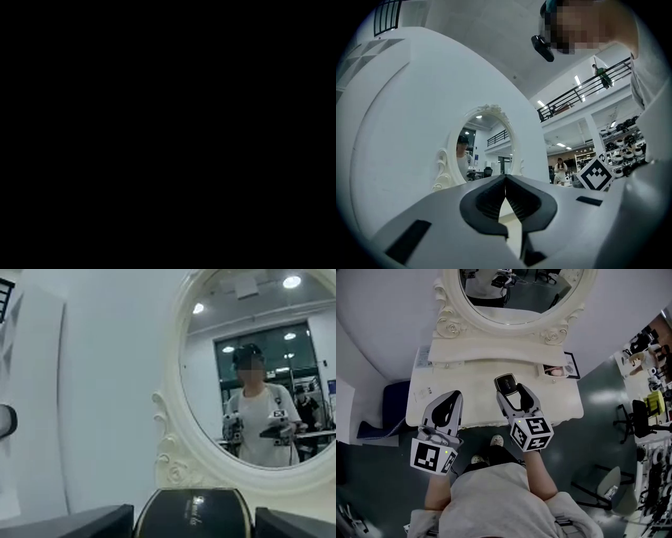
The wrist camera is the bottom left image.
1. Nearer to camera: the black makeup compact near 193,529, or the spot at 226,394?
The black makeup compact near 193,529
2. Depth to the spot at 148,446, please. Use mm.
Around 600 mm
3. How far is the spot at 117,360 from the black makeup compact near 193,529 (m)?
Around 0.700 m
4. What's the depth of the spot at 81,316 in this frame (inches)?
Around 35.8 in
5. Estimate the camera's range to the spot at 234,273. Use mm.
Around 472 mm
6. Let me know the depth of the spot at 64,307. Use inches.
Around 41.2 in
